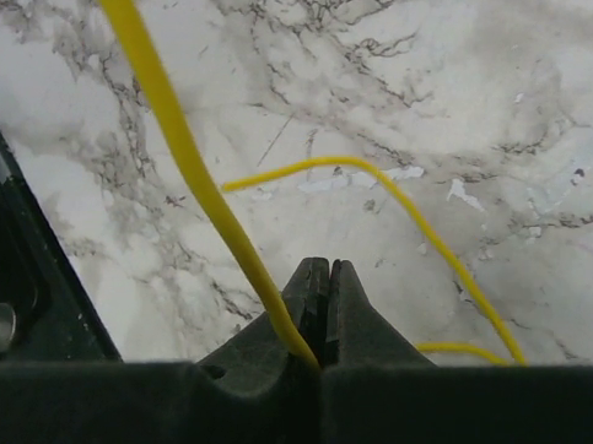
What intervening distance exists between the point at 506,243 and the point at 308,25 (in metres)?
0.152

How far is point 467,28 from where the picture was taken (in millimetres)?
221

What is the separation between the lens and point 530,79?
20.1 centimetres

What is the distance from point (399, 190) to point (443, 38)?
0.232ft

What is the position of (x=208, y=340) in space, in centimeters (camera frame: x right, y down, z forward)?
(-4.1, 5.6, 25.8)

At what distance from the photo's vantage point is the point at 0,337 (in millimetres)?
333

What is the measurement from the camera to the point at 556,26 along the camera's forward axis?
0.657 feet

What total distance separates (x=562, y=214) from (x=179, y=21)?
248mm

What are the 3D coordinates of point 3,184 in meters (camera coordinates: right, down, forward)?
(-0.197, -0.026, 0.379)

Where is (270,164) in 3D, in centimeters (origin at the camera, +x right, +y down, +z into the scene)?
(-1.2, -2.8, 26.2)

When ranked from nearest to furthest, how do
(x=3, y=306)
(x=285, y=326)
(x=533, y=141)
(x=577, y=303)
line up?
(x=285, y=326), (x=577, y=303), (x=533, y=141), (x=3, y=306)

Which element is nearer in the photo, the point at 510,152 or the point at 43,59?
the point at 510,152

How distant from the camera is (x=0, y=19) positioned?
446 mm

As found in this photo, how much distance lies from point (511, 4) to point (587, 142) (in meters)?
0.071

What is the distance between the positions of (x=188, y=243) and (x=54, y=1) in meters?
0.251

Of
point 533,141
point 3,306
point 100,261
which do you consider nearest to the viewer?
point 533,141

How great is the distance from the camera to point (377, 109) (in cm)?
23.6

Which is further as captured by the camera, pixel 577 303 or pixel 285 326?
pixel 577 303

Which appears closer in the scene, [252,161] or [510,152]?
[510,152]

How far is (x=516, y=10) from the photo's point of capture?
211mm

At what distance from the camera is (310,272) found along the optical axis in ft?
0.426

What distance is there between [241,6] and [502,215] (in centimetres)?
19.1

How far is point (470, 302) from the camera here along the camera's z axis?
0.196 meters
